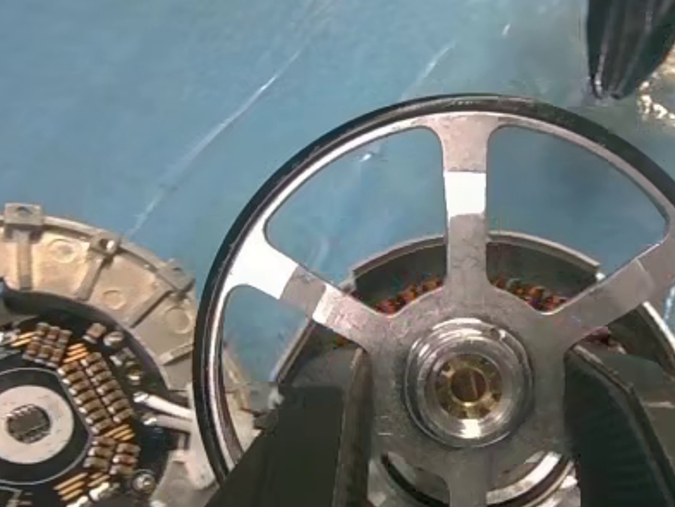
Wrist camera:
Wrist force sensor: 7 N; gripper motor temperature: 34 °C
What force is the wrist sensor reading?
The wrist force sensor reads 7 N.
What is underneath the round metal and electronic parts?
A blue surface
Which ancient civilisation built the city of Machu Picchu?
Machu Picchu was built by the Inca.
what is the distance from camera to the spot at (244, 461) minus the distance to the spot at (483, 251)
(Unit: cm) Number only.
-2.6
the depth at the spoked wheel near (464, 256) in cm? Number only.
9.6
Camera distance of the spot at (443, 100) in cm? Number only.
9.5
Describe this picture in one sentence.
Dark gripper fingers reach toward a spoked metal wheel with a black rim, above a round part with coppery windings, with a round circuit board in a metal housing to the left, all on a blue surface.
